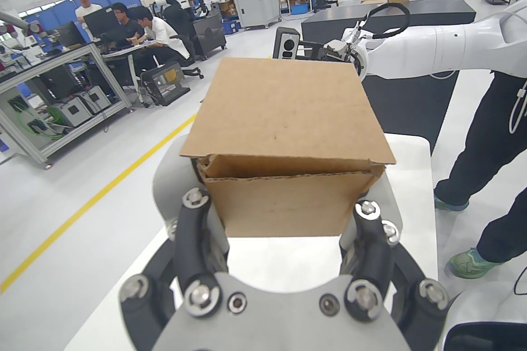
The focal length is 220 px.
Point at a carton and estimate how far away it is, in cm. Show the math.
Pixel: (281, 122)
Endpoints: (181, 147), (389, 147)
Span in the image = 389 − 181 = 208 px
Real span ≈ 8.3 cm
Depth = focal length × real span / span in the image = 220 × 8.3 / 208 = 8.8 cm
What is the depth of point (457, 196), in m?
1.020
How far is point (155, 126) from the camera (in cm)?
250.2
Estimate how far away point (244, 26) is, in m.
6.158
